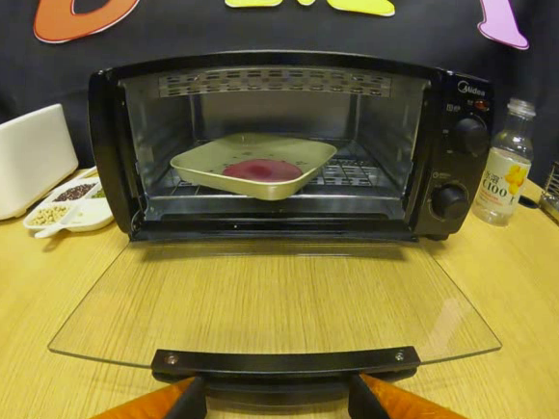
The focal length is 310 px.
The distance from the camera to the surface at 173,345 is 0.18 m.
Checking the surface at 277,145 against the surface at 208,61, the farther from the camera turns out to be the surface at 277,145.
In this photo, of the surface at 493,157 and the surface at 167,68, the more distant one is the surface at 493,157.
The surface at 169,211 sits 0.28 m from the camera.
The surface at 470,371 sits 0.15 m from the camera.
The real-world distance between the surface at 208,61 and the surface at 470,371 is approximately 0.31 m.
